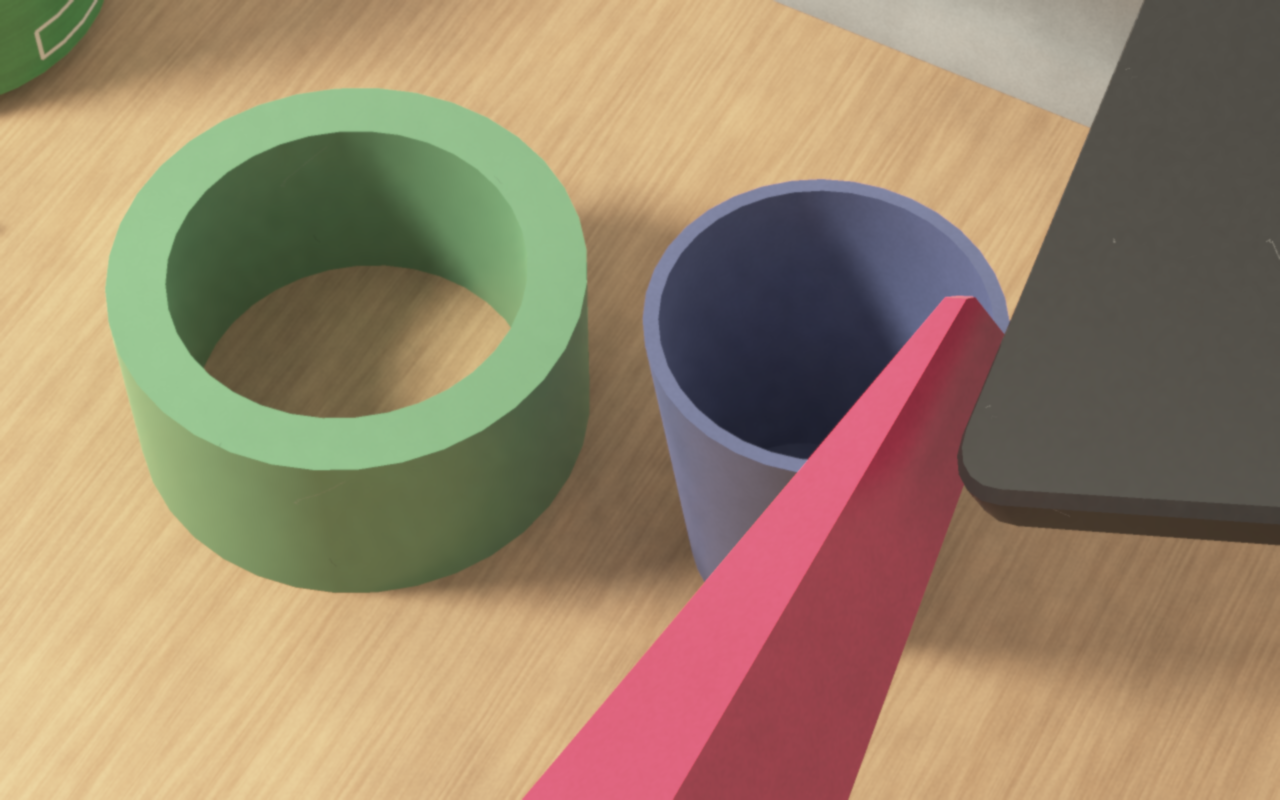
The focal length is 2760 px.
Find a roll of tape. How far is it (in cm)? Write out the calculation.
Location: (320, 216)
Endpoints: (341, 88), (353, 592)
Size in the image = √((353 − 341)² + (592 − 88)²) = 504 px
True size ≈ 11.1 cm
Distance from the camera = focal length × true size / size in the image = 2760 × 11.1 / 504 = 60.8 cm
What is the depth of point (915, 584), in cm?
36.7
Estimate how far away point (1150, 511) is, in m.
0.34
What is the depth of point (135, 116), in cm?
66.6
